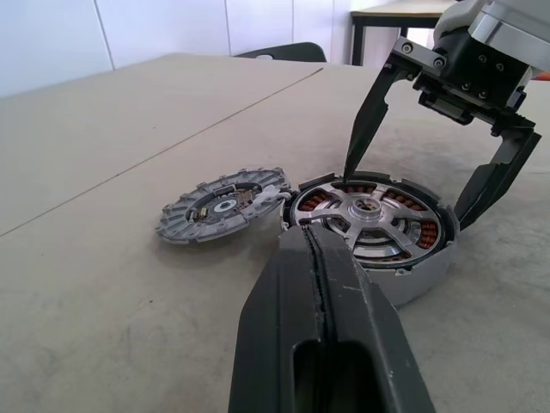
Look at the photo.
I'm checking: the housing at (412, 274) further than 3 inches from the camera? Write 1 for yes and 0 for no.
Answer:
1
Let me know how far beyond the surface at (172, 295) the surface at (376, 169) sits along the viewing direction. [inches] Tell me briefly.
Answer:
4.2 inches farther.
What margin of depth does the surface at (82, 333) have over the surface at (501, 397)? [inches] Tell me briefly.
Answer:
Around 1.4 inches deeper.
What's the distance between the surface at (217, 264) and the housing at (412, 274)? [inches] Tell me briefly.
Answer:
Around 4.2 inches, point to point.
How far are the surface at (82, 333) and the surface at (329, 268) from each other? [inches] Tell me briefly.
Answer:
5.9 inches
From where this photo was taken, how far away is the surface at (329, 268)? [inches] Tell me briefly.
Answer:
About 2.8 inches from the camera.
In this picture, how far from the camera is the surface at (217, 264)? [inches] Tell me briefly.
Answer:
It's 7.8 inches away.
